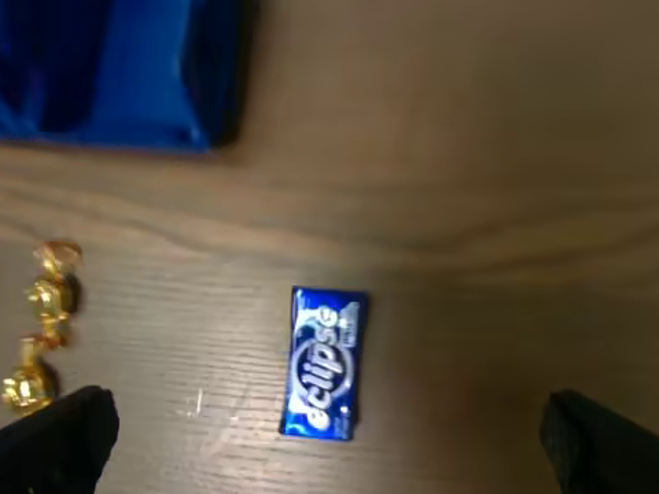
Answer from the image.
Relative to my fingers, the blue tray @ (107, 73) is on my left.
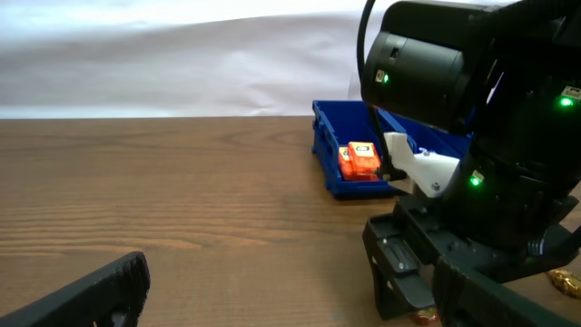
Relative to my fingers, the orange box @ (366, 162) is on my right.
